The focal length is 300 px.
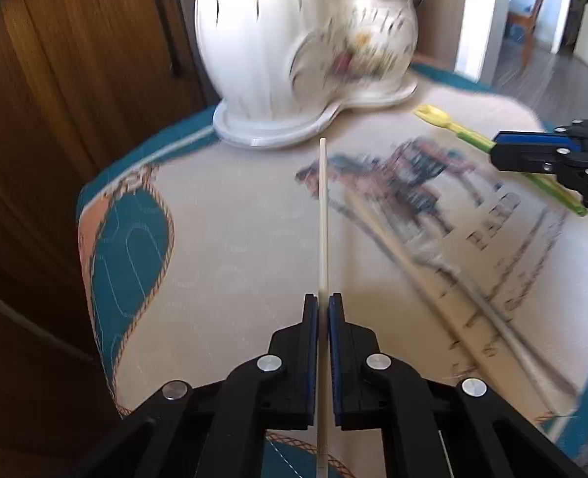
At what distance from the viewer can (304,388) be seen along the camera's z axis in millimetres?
72

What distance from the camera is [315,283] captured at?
0.158 meters

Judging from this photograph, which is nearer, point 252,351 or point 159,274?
point 252,351

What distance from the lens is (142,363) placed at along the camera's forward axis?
13.7cm

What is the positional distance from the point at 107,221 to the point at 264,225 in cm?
12.3

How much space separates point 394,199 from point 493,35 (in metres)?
1.197

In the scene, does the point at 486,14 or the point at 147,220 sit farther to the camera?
the point at 486,14

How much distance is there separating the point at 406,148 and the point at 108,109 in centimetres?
36.2

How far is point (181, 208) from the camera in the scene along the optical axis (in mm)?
197

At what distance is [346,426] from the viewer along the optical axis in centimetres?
6.4

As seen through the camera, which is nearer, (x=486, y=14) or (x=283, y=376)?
(x=283, y=376)

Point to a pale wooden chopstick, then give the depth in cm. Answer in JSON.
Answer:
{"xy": [322, 214], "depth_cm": 16.9}

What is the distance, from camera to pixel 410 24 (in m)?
0.173

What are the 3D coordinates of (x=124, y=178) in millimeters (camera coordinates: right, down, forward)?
(-142, -48, 220)

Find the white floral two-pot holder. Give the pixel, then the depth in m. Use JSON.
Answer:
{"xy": [274, 55], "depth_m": 0.150}

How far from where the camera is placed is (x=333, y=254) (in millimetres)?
167

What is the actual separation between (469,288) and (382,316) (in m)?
0.053

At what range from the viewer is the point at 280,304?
0.503ft

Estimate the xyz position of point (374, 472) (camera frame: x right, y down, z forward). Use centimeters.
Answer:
(3.2, 10.2, 9.9)

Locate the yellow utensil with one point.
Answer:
(447, 122)
